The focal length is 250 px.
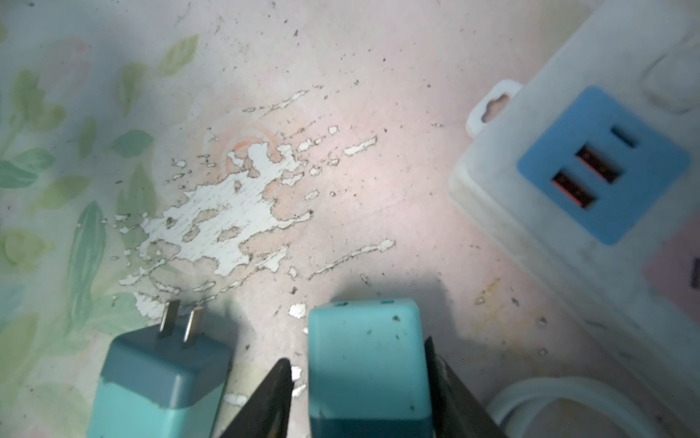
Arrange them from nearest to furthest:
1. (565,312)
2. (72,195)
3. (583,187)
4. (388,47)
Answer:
(583,187)
(565,312)
(388,47)
(72,195)

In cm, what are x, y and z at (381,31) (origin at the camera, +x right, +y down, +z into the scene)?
(1.4, -9.0, 12.2)

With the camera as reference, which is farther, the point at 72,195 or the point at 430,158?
the point at 72,195

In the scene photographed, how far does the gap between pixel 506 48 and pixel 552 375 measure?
0.426ft

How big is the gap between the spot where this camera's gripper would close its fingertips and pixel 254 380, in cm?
5.1

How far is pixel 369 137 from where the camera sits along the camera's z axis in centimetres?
11.6

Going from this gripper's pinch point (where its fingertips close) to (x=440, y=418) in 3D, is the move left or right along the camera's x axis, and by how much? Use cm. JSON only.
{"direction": "right", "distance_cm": 2.8}

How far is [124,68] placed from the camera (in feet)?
0.477

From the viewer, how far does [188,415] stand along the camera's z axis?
92mm

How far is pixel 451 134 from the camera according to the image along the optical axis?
111 millimetres

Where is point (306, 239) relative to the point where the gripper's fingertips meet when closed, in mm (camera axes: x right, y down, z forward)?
(-23, -45, 20)

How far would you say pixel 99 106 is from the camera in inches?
5.71

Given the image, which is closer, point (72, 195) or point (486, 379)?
point (486, 379)

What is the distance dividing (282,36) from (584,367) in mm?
194

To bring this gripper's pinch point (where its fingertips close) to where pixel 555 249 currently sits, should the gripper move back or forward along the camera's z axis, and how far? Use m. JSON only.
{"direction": "back", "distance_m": 0.022}

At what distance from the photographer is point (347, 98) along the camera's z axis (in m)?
0.120

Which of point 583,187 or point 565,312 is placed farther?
point 565,312

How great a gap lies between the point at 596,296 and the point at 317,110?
12.5cm

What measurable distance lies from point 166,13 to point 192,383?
0.615 feet

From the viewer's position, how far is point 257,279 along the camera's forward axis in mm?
117

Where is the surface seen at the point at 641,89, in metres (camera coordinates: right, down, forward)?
(0.086, -0.039, 0.073)

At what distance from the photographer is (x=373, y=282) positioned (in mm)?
108

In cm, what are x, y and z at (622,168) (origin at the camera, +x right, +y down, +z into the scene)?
(7.9, -1.6, 7.2)

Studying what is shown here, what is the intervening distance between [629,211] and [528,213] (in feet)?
0.086

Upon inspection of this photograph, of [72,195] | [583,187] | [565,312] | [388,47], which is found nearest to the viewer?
[583,187]

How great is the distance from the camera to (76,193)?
0.141m

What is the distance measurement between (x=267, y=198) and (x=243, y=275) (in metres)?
0.037
